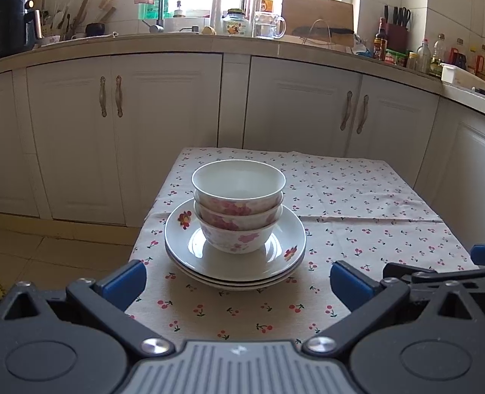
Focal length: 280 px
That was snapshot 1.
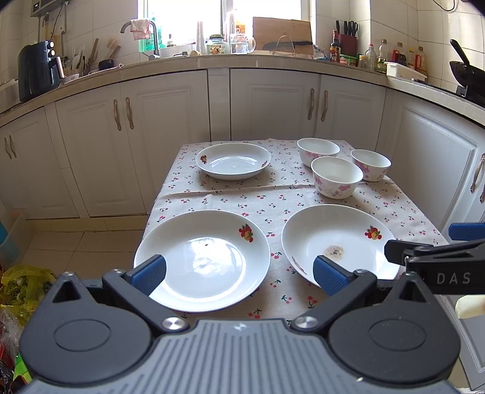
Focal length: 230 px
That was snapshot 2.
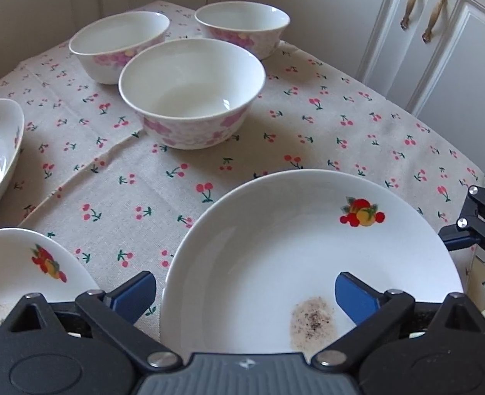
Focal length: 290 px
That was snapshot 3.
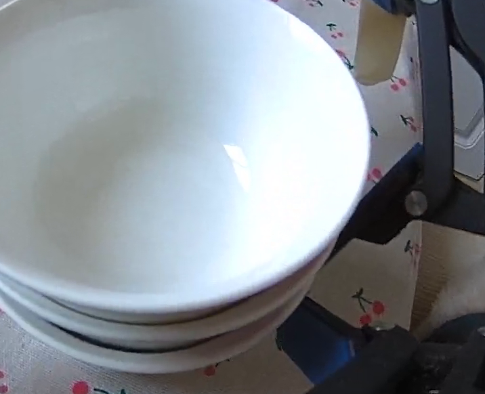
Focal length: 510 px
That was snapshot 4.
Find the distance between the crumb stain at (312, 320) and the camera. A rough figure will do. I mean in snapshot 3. approximately 15 centimetres
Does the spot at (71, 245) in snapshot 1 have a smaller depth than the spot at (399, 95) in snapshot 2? no
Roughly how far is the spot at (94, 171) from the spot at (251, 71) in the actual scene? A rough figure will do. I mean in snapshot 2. approximately 85 centimetres
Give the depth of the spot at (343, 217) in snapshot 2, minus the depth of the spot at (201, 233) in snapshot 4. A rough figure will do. 20 centimetres
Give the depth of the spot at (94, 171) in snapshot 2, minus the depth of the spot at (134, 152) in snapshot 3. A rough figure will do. 71 centimetres
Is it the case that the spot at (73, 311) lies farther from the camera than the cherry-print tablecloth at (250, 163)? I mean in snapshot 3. no
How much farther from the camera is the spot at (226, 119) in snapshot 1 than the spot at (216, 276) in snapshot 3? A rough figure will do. 75 centimetres
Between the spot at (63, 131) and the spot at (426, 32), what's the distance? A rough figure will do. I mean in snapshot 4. approximately 12 centimetres
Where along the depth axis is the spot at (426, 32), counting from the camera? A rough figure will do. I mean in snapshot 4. approximately 14 centimetres
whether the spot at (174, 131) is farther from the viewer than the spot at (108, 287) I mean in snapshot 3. yes
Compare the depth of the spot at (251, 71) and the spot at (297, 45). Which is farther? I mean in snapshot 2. the spot at (297, 45)
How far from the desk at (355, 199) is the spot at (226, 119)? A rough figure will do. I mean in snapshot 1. approximately 53 centimetres
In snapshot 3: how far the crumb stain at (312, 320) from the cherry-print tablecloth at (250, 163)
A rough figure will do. approximately 12 centimetres
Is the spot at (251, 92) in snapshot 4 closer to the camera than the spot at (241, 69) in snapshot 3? yes
